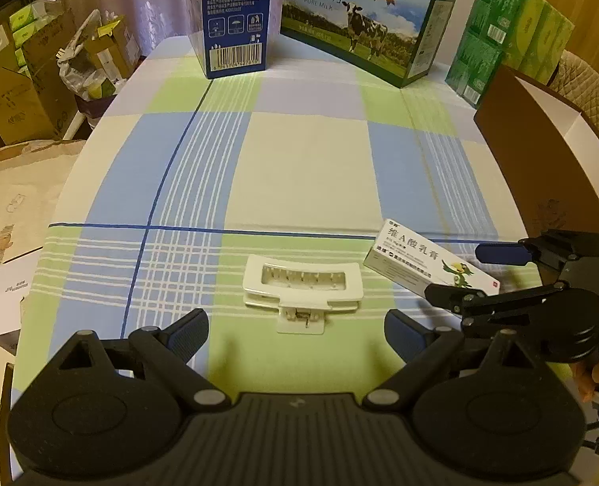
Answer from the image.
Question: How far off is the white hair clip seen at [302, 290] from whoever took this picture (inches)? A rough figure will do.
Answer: 8 in, roughly.

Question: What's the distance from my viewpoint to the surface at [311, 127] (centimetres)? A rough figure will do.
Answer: That's 33 cm.

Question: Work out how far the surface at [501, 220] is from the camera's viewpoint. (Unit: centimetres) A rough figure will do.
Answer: It's roughly 30 cm from the lens.

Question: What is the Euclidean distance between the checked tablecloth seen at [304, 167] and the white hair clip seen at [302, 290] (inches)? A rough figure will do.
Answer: Straight line: 6 in.

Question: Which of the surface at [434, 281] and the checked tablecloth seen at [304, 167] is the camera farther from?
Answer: the checked tablecloth seen at [304, 167]

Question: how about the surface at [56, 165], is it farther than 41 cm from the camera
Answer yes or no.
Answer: yes

